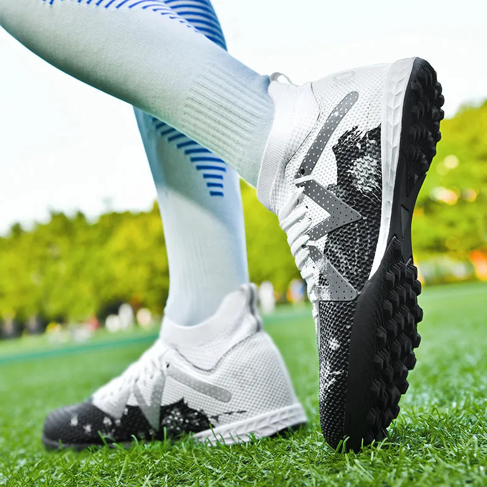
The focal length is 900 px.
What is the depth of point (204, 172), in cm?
78.6
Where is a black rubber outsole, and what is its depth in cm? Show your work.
Position in the image: (392, 280)
Endpoints: (359, 447), (429, 67)
Span in the image = √((429 - 359)² + (447 - 67)²) = 386 px
Real span ≈ 26.3 cm
Depth = focal length · real span / span in the image = 900 · 26.3 / 386 = 61.3 cm
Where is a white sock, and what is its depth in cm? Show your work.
Position in the image: (196, 221)
Endpoints: (168, 126), (214, 310)
Span in the image = √((214 - 168)² + (310 - 126)²) = 190 px
Real span ≈ 16.8 cm
Depth = focal length · real span / span in the image = 900 · 16.8 / 190 = 79.6 cm
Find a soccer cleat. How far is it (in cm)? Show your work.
Position in the image: (355, 228)
Endpoints: (352, 70), (358, 447)
Span in the image = √((358 - 352)² + (447 - 70)²) = 377 px
Real span ≈ 26.0 cm
Depth = focal length · real span / span in the image = 900 · 26.0 / 377 = 62.1 cm
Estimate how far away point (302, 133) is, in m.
0.636
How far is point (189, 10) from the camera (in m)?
0.769
